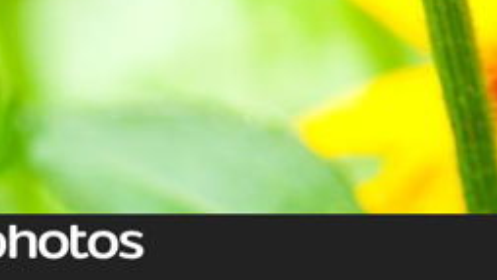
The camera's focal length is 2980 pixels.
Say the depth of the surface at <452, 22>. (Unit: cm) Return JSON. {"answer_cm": 24.7}
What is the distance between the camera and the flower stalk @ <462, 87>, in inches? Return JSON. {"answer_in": 9.8}
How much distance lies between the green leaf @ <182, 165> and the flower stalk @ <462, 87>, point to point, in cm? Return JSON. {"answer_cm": 4.3}
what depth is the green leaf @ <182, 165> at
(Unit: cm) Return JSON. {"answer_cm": 28.0}
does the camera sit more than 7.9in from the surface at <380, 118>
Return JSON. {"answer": true}
